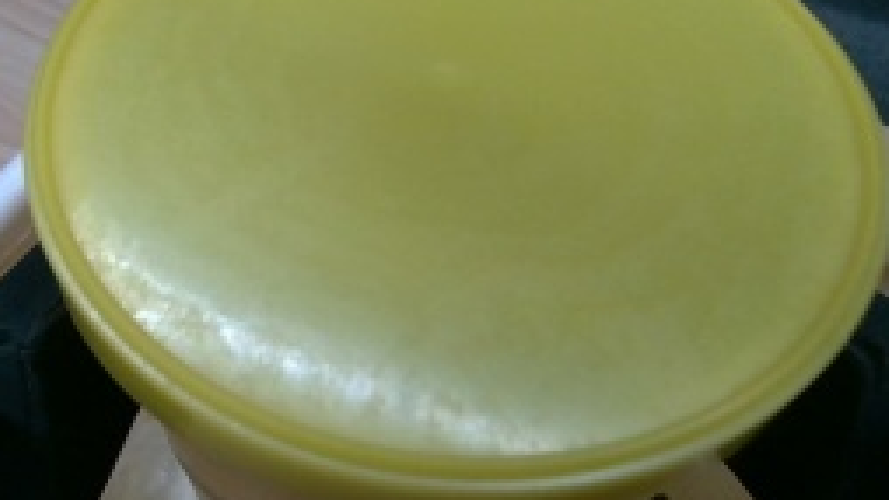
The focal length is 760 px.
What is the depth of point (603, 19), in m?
0.081
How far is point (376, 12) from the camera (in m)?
0.082
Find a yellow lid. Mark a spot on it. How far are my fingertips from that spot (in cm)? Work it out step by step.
Where the fingertips would meet: at (401, 271), depth ≈ 11.2 cm
Yellow lid: at (460, 166), depth ≈ 7.0 cm
Forward = object depth − fingertip depth = 7.0 − 11.2 = -4.2 cm
Right of the fingertips ≈ 0.2 cm
Down from the fingertips ≈ -1.2 cm
Straight-line distance = √(forward² + right² + down²) = √((-4.2)² + 0.2² + (-1.2)²) = 4.4 cm
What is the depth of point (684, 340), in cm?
6.0
